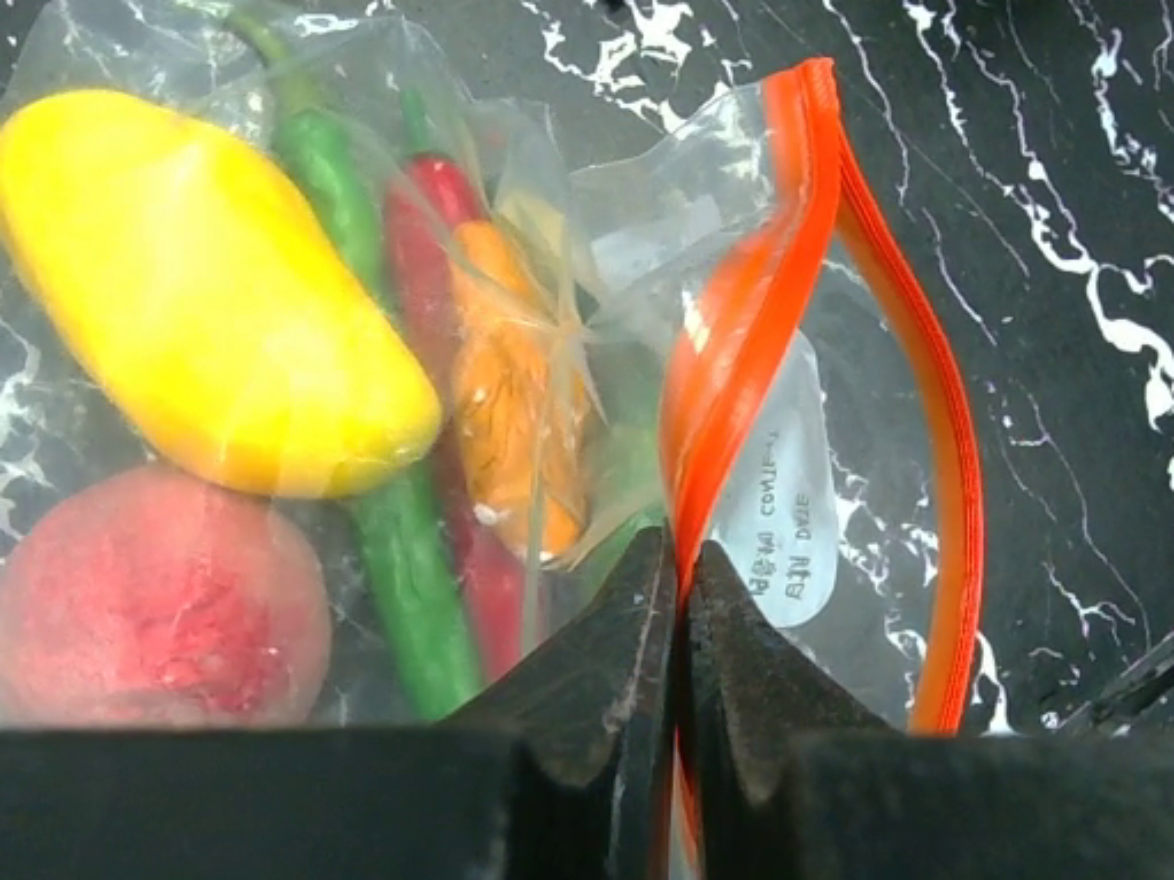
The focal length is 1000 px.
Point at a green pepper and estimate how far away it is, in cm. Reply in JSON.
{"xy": [398, 515], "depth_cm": 25.2}
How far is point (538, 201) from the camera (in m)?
0.294
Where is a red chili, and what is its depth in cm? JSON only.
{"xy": [430, 194], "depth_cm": 27.8}
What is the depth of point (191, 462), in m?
0.234
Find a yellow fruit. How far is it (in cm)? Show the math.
Position in the image: (221, 322)
Edge pixels: (93, 373), (314, 216)
Size in the image = sqrt((314 - 93)**2 + (373 - 216)**2) = 271 px
Real size ~ 6.2 cm
Depth = focal length * real size / size in the image = 1000 * 6.2 / 271 = 22.9 cm
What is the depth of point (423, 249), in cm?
26.7
